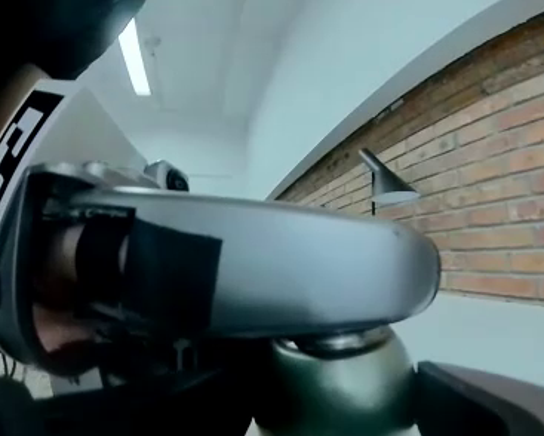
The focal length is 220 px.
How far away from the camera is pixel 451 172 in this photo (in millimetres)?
517

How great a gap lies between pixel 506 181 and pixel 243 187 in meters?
3.678

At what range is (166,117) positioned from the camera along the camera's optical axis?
12.253 ft

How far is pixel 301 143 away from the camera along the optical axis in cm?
134.4

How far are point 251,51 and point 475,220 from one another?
3.142 metres

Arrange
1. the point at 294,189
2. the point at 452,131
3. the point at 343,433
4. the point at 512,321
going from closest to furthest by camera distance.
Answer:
the point at 343,433 → the point at 512,321 → the point at 452,131 → the point at 294,189

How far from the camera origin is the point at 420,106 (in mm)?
637

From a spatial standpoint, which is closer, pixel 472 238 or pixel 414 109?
pixel 472 238

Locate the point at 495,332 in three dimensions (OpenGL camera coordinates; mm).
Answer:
(351, -178, -212)

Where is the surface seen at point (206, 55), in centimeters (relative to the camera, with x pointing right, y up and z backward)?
(-91.8, 209.9, -269.2)

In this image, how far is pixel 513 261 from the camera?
0.317 meters

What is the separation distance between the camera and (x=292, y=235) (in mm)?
43

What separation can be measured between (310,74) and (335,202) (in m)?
0.823

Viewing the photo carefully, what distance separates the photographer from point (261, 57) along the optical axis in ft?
8.835

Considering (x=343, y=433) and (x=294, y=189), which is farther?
(x=294, y=189)

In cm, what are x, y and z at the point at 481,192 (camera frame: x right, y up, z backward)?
(52.7, 8.8, -42.2)

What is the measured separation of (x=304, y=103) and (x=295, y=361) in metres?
1.509

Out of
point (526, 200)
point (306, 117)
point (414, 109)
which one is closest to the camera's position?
point (526, 200)

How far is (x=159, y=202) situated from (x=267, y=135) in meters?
2.372

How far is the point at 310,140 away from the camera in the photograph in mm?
1213

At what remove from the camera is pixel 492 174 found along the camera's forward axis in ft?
1.282

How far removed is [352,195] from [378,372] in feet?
3.452

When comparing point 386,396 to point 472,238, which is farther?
point 472,238
